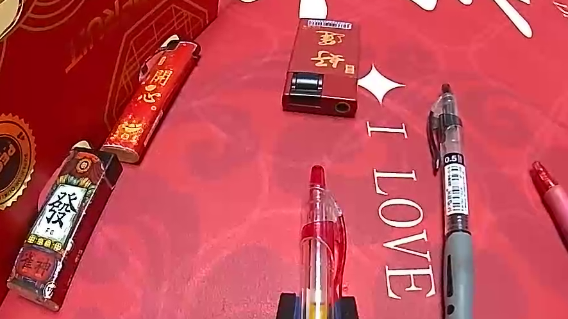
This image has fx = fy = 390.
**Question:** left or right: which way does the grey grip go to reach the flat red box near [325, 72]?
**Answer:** left

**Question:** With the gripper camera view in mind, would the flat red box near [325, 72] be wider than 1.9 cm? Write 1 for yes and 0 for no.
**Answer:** 1

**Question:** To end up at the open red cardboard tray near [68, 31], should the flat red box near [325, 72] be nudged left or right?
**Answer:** left

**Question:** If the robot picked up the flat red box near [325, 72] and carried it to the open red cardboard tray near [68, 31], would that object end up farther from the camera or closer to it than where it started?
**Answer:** closer

